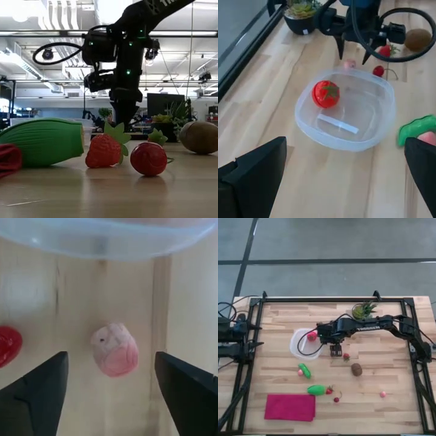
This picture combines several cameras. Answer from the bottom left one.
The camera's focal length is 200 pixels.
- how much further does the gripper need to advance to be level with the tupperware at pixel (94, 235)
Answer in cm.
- approximately 3.7 centimeters
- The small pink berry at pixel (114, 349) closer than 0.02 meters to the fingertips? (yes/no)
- yes
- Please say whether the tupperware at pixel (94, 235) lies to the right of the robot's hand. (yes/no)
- no
